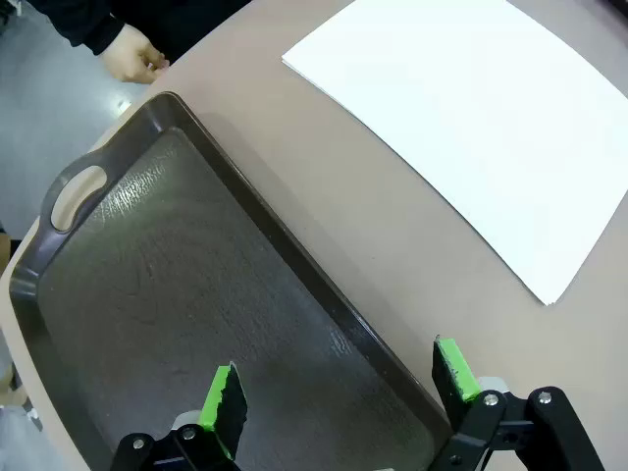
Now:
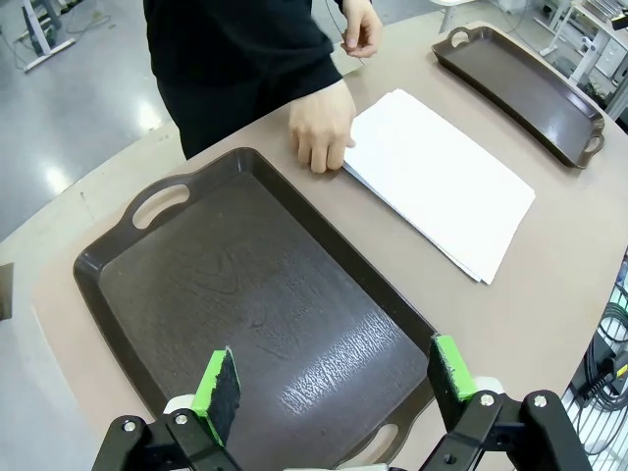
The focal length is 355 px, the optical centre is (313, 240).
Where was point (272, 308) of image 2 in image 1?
[201, 348]
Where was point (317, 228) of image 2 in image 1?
[260, 218]
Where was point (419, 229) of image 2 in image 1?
[455, 203]
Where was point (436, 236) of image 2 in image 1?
[486, 218]
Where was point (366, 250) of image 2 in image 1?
[352, 250]
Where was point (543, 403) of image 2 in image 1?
on the gripper
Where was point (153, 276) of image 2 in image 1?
[77, 293]
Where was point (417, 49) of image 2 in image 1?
out of view
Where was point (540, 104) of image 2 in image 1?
out of view
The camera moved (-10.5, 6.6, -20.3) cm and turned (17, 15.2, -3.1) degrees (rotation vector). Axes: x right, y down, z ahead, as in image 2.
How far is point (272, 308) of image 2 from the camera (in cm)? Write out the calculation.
In image 1: (201, 348)
Lens distortion: too large to triangulate
Depth ≈ 39.1 cm
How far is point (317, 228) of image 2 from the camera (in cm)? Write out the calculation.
In image 1: (260, 218)
Lens distortion: small
Corrected for the turn = (260, 218) rotated by (-17, -15.2, 3.1) degrees = (152, 322)
Shift in x = 152 − 317 = -165 px
Pixels from centre = 152 − 313 = -161 px
Depth = (focal length × move right − pixels from centre × move ahead) / shift = (355 × (-10.5) − (-161) × (-20.3)) / (-165) = (-3727.5 − 3268.3) / (-165) = -6995.8 / (-165) = 42.4 cm
